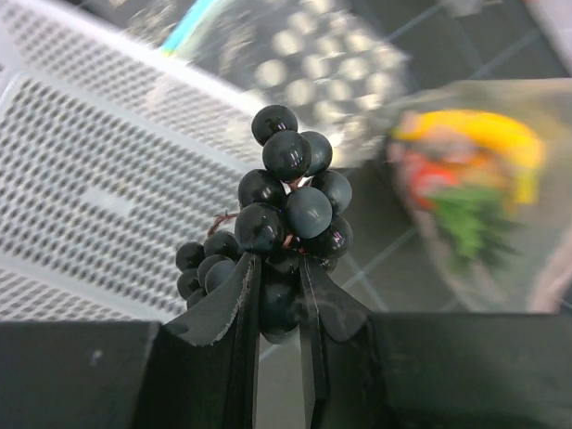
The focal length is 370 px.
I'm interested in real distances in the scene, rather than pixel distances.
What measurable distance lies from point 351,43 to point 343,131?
11.7 cm

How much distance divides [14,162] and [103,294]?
164 mm

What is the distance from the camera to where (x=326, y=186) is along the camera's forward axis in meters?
0.143

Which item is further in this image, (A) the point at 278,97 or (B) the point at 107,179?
(A) the point at 278,97

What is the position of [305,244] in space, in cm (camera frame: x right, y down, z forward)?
(0.7, 1.1, 13.5)

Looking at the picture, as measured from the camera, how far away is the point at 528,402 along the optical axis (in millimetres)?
30

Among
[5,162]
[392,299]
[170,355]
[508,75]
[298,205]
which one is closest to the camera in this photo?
[170,355]

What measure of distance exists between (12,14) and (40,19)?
0.023 metres

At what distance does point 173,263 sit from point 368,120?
0.288 m

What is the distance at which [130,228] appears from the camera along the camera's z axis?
1.283 feet

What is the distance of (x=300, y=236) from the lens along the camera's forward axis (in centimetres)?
13.1

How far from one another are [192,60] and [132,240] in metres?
0.213

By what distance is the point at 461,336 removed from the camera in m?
0.033

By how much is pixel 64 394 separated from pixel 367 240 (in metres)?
0.441

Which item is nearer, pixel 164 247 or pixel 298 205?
pixel 298 205

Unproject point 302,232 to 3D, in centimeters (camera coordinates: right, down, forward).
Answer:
(0.6, 0.6, 12.8)

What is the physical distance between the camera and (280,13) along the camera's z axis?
1.435 feet

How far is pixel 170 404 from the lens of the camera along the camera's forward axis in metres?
0.045

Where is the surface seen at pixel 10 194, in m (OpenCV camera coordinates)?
(-0.282, -0.021, 0.371)

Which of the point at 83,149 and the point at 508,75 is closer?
the point at 83,149

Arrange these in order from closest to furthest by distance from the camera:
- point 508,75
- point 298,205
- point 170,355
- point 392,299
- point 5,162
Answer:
point 170,355 < point 298,205 < point 5,162 < point 392,299 < point 508,75

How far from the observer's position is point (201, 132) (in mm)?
381

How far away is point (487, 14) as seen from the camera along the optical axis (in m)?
0.520
